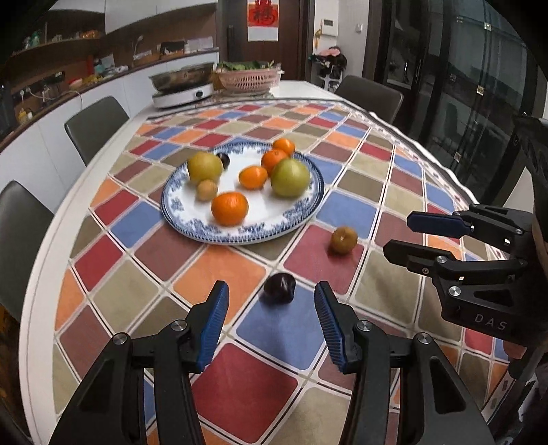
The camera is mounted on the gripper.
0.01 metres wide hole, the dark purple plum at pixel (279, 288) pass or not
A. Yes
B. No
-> B
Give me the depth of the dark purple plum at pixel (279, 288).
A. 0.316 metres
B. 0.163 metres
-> B
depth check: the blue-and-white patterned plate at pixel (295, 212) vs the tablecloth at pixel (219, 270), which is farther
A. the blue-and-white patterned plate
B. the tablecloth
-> A
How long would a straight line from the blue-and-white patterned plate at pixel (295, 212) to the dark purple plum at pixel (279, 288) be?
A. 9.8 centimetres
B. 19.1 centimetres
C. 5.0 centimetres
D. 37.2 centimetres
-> A
